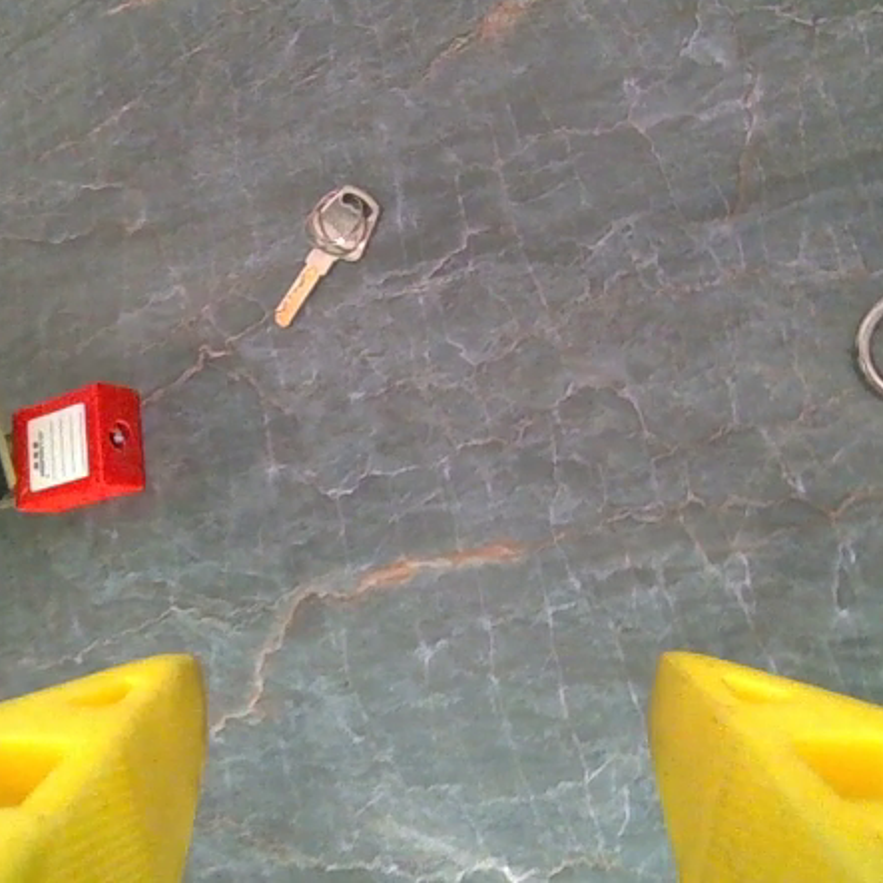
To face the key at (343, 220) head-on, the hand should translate 3 centimeters left and 1 centimeter up.
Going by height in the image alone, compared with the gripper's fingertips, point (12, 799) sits lower.
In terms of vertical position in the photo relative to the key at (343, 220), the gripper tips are further down.
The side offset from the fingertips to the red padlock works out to 12 centimeters left.
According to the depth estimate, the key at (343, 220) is 26 centimeters from the camera.
